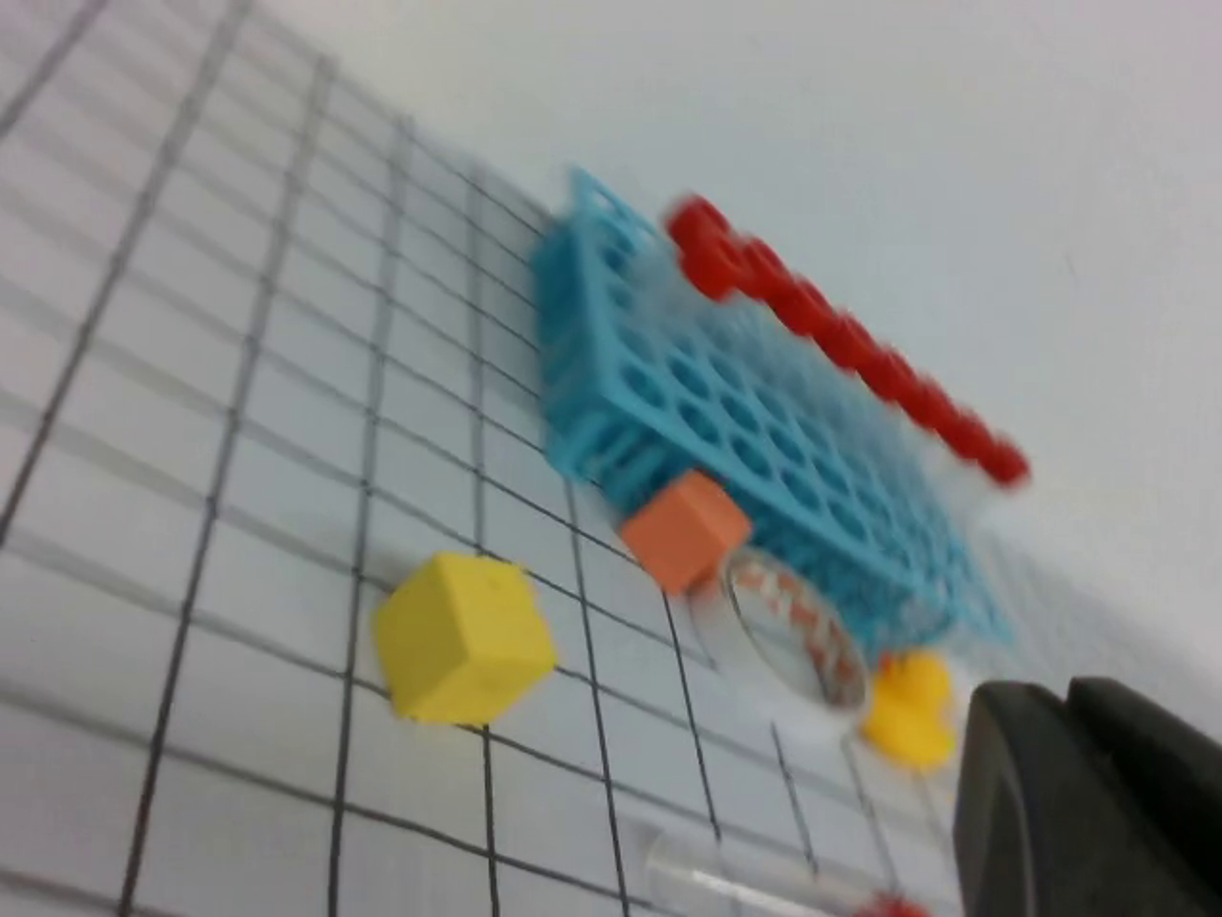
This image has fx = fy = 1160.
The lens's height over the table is 222 millimetres.
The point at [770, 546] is 15 millimetres above the table.
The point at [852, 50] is 173 millimetres above the table.
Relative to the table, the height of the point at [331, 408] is 0 millimetres.
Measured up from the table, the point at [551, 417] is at 0 millimetres.
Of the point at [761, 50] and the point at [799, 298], the point at [799, 298] is lower.
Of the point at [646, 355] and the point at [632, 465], the point at [646, 355] is higher.
